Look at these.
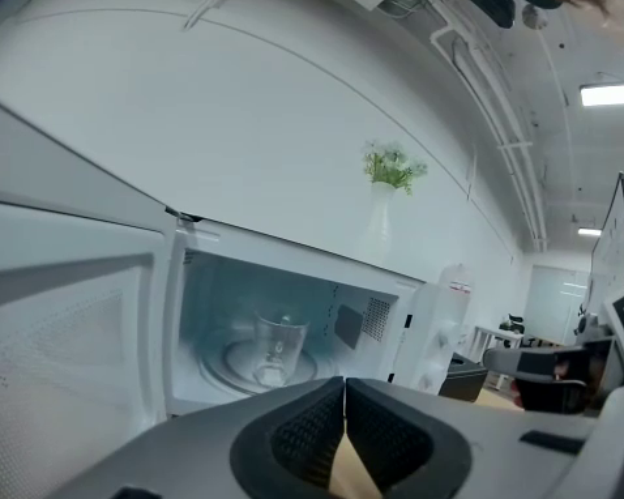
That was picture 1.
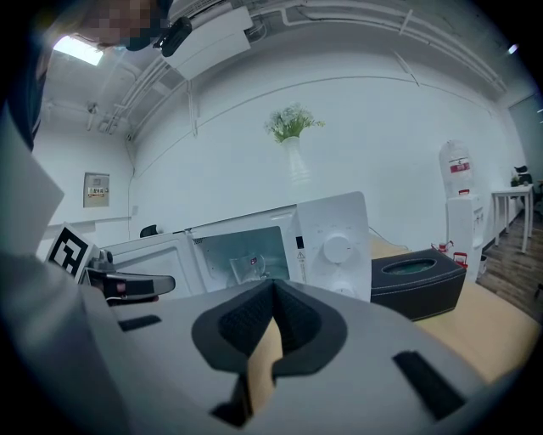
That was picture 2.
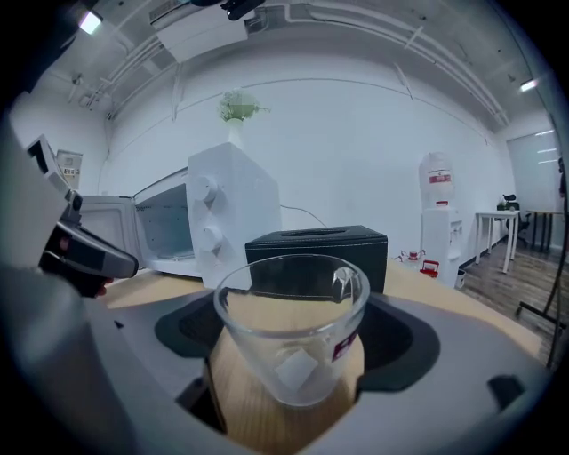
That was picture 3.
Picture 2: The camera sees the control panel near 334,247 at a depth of 159 mm.
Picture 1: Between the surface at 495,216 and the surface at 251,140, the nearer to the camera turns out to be the surface at 251,140.
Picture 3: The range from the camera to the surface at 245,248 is 199 mm.
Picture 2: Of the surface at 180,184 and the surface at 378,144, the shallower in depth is the surface at 378,144.
